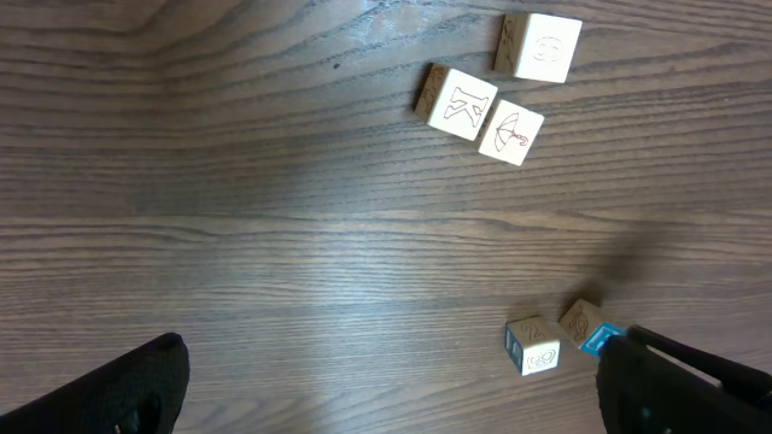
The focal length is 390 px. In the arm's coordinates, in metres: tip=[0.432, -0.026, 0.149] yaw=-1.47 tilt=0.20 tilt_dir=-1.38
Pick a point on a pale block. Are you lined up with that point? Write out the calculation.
Pale block: at (456, 95)
Where the gripper would land: (334, 165)
Gap right in the image ~ 0.062 m
Gap up in the image ~ 0.043 m
Image right, in the arm's axes = (cos(yaw), sin(yaw)) = (cos(-1.47), sin(-1.47)) = (0.101, -0.995)
Image up, in the arm's axes = (-sin(yaw), cos(yaw)) = (0.995, 0.101)
Move = gap right * image right + gap up * image up = 0.062 * (0.101, -0.995) + 0.043 * (0.995, 0.101) = (0.049, -0.057) m
Target = tip + move = (0.432, -0.026) + (0.049, -0.057) = (0.481, -0.083) m
Length of the move = sqrt(0.049**2 + (-0.057)**2) = 0.075 m
Lined up (within 0.02 m)? 0.075 >= 0.02, so no
